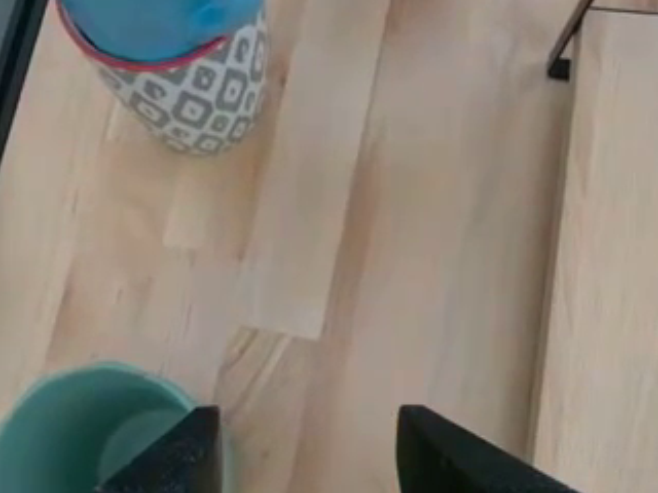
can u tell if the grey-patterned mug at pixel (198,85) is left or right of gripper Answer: Left.
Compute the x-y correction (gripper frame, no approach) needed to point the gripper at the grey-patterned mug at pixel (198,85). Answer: Left by 3.3 cm, up by 4.8 cm.
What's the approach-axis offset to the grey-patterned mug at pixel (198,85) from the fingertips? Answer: Approximately 18.7 cm.
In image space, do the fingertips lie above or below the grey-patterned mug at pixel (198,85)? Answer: Below.
